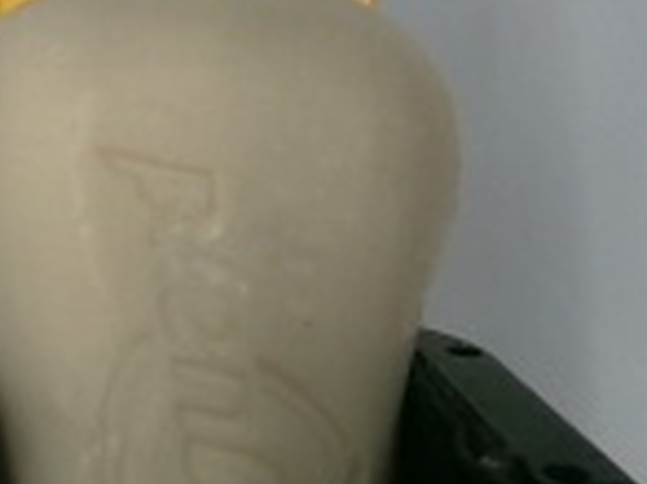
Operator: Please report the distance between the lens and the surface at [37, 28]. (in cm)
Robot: 7.6 cm
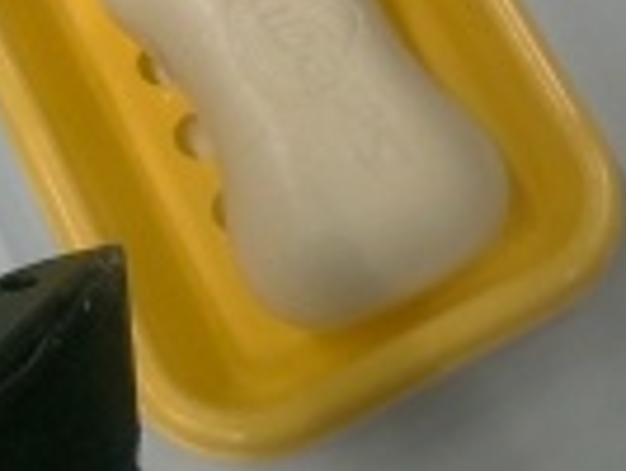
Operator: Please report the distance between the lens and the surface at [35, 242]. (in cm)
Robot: 21.9 cm
